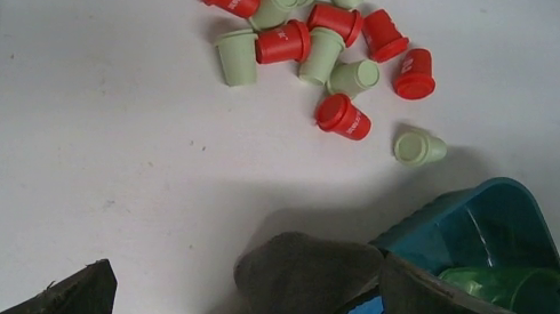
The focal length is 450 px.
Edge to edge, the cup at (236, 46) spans 28 millimeters.
